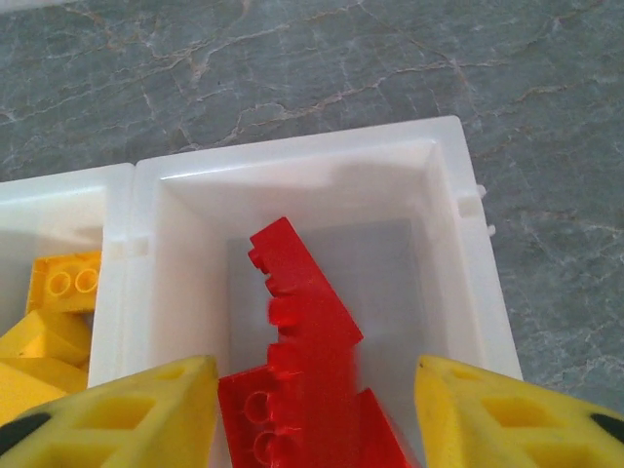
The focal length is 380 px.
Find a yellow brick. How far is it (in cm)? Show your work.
Pixel: (63, 282)
Opposite edges: (63, 256), (64, 311)
Span in pixels = √((64 - 63)² + (311 - 256)²) = 55 px
Actual span ≈ 3.0 cm
Depth = focal length × actual span / span in pixels = 380 × 3.0 / 55 = 20.7 cm
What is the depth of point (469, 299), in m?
0.12
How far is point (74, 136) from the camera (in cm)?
25.3
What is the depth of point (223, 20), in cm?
26.9
